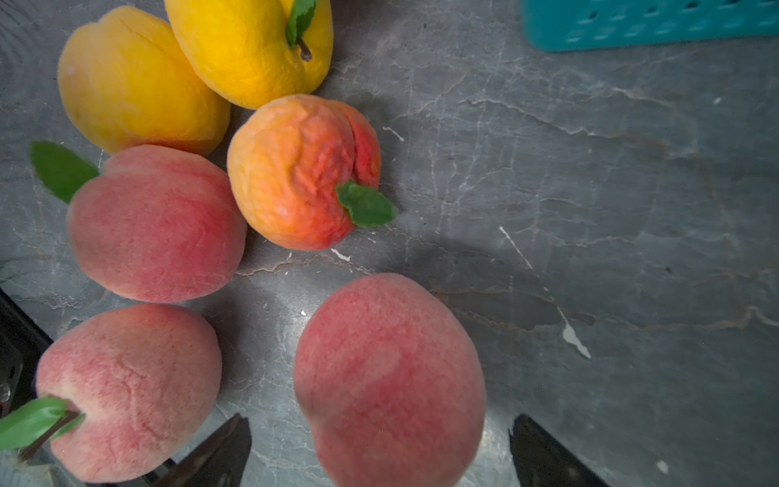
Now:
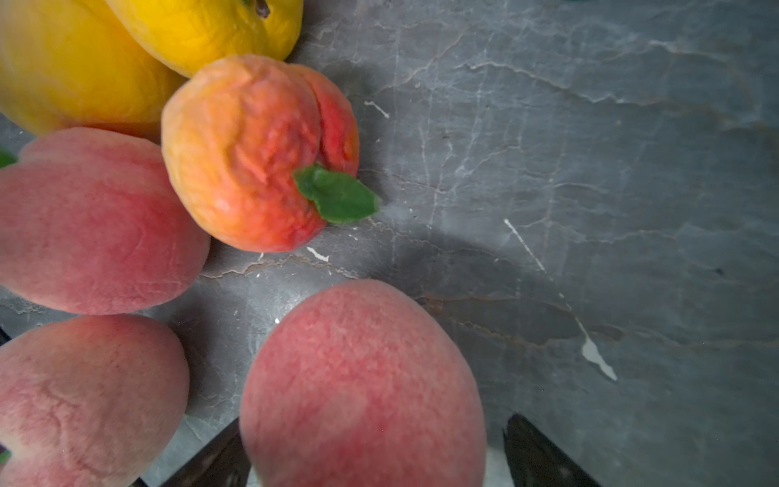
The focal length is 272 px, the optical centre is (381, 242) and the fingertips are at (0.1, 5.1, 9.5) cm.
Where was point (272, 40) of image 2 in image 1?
[308, 76]
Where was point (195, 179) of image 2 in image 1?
[262, 190]
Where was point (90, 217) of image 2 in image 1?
[164, 219]
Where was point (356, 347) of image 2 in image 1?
[389, 318]
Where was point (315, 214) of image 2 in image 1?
[348, 219]
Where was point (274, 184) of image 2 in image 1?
[321, 195]
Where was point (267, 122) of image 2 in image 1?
[318, 148]
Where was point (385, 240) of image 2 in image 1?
[399, 243]
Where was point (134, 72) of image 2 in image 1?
[193, 100]
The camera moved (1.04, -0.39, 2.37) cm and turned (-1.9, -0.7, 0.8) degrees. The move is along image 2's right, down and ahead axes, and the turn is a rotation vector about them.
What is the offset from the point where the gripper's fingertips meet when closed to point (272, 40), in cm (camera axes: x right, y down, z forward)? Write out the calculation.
In image 1: (308, 76)
Lens distortion: small
Without the rotation = (308, 76) rotated by (1.9, 0.7, -0.8) degrees = (308, 65)
Parallax in x = 308 - 272 = 36 px
Pixels from centre = 308 - 381 = -73 px
Depth = (focal length × move right - pixels from centre × move ahead) / parallax = (272 × 1.04 - (-73) × 2.37) / 36 = (282.88 - (-173.01)) / 36 = 455.89 / 36 = 12.7 cm
Right of the camera ≈ -5.1 cm
Down from the camera ≈ -8.8 cm
From the fingertips = (right, down, depth) - fingertips = (-5.1, -8.8, 12.7) - (0.1, 5.1, 9.5) = (-5.2, -13.9, 3.2) cm
Between the fingers? no
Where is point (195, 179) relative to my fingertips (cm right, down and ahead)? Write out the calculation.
In image 1: (262, 190)
Lens distortion: small
Without the rotation = (262, 190) rotated by (1.9, 0.7, -0.8) degrees = (264, 183)
Parallax in x = 264 - 195 = 69 px
Pixels from centre = 264 - 381 = -117 px
Depth = (focal length × move right - pixels from centre × move ahead) / parallax = (272 × 1.04 - (-117) × 2.37) / 69 = (282.88 - (-277.29)) / 69 = 560.17 / 69 = 8.1 cm
Right of the camera = (x - centre x) × depth / focal length = (195 - 381) × 8.1 / 272 = -5.5 cm
Down from the camera = (y - centre y) × depth / focal length = (179 - 242) × 8.1 / 272 = -1.9 cm
From the fingertips = (right, down, depth) - fingertips = (-5.5, -1.9, 8.1) - (0.1, 5.1, 9.5) = (-5.6, -7.0, -1.4) cm
Between the fingers? no
